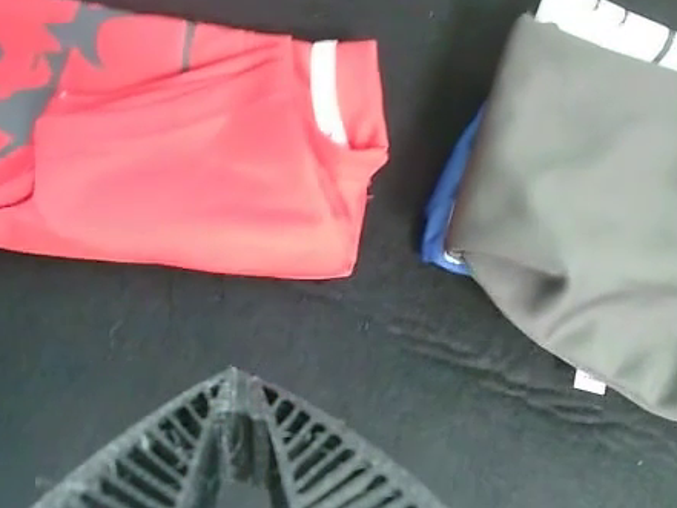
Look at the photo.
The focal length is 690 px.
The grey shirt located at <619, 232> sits two hundred ninety-five millimetres from the camera.
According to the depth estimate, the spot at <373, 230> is three hundred thirty-six millimetres from the camera.
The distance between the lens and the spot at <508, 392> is three hundred thirty-four millimetres.
